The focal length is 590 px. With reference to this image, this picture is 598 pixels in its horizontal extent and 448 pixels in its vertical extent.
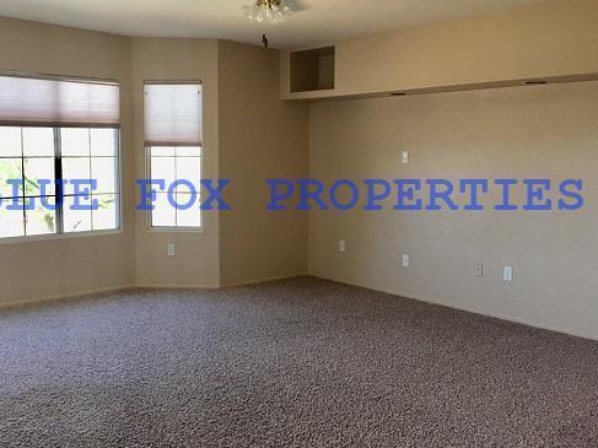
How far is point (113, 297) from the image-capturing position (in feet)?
18.2

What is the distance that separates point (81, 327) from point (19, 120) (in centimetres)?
192

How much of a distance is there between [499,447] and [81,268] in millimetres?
4127

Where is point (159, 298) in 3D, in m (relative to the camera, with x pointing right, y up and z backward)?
(-1.31, -0.70, -5.55)

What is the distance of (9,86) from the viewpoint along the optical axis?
499cm

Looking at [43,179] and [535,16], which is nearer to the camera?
[535,16]

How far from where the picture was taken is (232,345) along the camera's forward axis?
430 cm

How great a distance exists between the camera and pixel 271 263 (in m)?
6.51

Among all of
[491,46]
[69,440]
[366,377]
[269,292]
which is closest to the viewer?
[69,440]

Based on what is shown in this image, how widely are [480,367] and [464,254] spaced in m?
1.67

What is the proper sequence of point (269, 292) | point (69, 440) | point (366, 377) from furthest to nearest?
point (269, 292) → point (366, 377) → point (69, 440)

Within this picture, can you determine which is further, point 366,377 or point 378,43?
point 378,43

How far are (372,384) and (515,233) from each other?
2214mm

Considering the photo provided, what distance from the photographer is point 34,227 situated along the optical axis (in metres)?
5.36

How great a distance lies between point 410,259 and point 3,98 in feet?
13.1

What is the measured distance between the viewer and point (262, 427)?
3.04 metres

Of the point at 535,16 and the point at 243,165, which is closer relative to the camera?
the point at 535,16

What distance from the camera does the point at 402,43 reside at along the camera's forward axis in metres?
5.23

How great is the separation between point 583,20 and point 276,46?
294cm

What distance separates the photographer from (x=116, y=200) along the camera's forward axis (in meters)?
5.84

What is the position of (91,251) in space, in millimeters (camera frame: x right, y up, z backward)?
(-2007, -261, -5681)

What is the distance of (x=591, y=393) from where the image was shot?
11.8ft

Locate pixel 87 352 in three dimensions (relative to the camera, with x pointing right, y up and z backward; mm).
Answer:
(-1453, -886, -4070)
